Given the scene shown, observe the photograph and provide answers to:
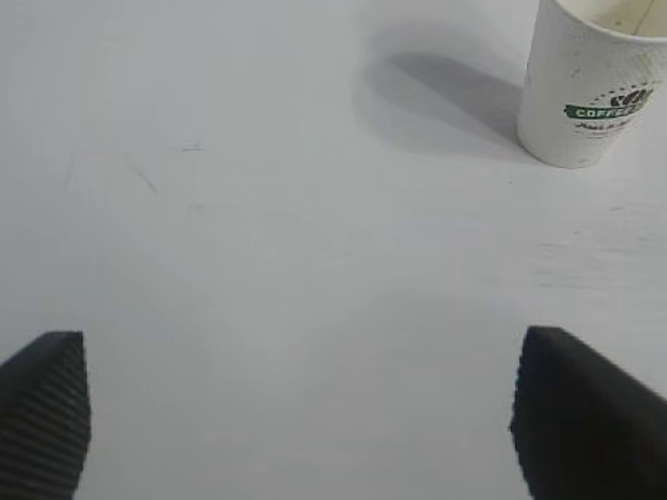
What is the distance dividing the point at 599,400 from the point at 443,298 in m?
0.320

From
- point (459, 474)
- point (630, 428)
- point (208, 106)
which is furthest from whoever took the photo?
point (208, 106)

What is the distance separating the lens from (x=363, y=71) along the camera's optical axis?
51.0 centimetres

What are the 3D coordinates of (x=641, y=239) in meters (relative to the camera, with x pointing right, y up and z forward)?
(0.176, 0.006, 0.444)

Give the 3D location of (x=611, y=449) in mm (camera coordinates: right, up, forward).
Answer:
(33, -24, 95)

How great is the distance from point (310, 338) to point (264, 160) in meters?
0.124

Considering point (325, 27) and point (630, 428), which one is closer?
point (630, 428)

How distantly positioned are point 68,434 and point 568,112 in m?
0.373

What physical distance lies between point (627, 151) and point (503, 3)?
0.151 meters

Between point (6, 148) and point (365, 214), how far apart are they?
0.223 metres

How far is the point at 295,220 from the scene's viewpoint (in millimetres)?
441

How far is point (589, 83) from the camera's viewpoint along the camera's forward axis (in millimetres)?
404

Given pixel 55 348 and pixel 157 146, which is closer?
pixel 55 348

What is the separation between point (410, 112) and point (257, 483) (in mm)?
252

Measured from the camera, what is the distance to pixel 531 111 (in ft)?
1.489

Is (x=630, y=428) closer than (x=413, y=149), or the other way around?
(x=630, y=428)

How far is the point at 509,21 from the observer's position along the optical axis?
0.543 m

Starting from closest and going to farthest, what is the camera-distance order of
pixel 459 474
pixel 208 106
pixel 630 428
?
pixel 630 428 → pixel 459 474 → pixel 208 106

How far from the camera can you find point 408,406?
1.254 ft

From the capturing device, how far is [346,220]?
17.41 inches

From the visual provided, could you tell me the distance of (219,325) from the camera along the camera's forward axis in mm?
402

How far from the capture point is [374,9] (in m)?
0.544

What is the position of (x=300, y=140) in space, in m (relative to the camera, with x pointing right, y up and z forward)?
(-0.021, 0.069, 0.474)
